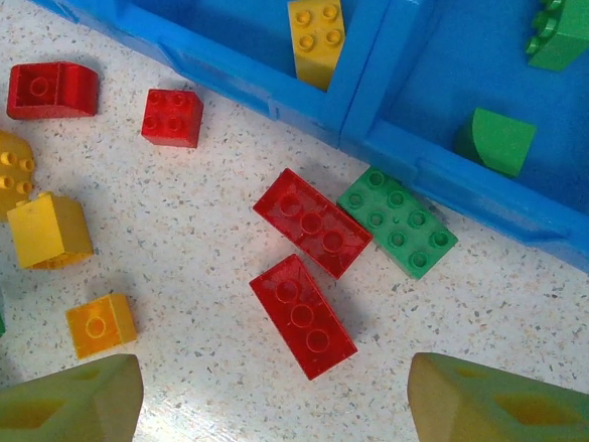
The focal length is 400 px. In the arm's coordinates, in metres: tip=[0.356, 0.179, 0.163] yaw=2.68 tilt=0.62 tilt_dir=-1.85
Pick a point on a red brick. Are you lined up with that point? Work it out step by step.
Red brick: pixel (302, 314)
Going straight down, the gripper lands at: (303, 323)
Gap right in the image: about 0.000 m
Gap up in the image: about 0.005 m
Image right, in the arm's axes = (cos(yaw), sin(yaw)) = (cos(2.68), sin(2.68)) = (-0.895, 0.445)
Image up, in the arm's axes = (-sin(yaw), cos(yaw)) = (-0.445, -0.895)
Move = gap right * image right + gap up * image up = 0.000 * (-0.895, 0.445) + 0.005 * (-0.445, -0.895) = (-0.002, -0.004) m
New position = tip + move = (0.356, 0.179) + (-0.002, -0.004) = (0.354, 0.175) m
Length of the move = sqrt((-0.002)^2 + (-0.004)^2) = 0.004 m
Lined up (within 0.02 m)? 0.004 < 0.02, so yes
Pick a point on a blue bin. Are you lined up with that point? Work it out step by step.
Blue bin: pixel (247, 78)
Going straight down, the gripper lands at: (303, 323)
Gap right in the image: about -0.024 m
Gap up in the image: about 0.129 m
Image right, in the arm's axes = (cos(yaw), sin(yaw)) = (cos(2.68), sin(2.68)) = (-0.895, 0.445)
Image up, in the arm's axes = (-sin(yaw), cos(yaw)) = (-0.445, -0.895)
Move = gap right * image right + gap up * image up = -0.024 * (-0.895, 0.445) + 0.129 * (-0.445, -0.895) = (-0.036, -0.126) m
New position = tip + move = (0.356, 0.179) + (-0.036, -0.126) = (0.320, 0.053) m
Length of the move = sqrt((-0.036)^2 + (-0.126)^2) = 0.131 m
Lined up (within 0.02 m)? 0.131 >= 0.02, so no
